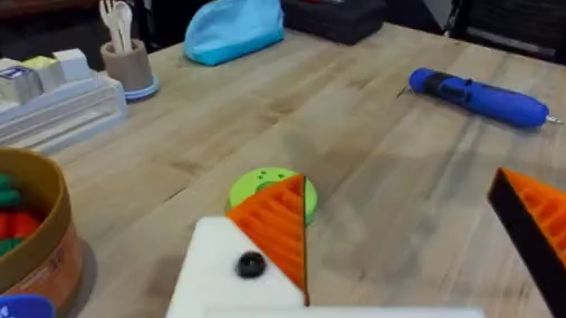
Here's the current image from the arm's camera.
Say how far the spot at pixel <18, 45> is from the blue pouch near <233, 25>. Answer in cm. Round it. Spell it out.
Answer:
one hundred seven centimetres
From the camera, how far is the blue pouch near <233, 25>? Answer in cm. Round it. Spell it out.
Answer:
seventy-two centimetres
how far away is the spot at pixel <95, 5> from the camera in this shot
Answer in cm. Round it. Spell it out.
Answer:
one hundred forty-two centimetres
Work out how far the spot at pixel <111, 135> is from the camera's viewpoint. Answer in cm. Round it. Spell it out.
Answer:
fifty-two centimetres
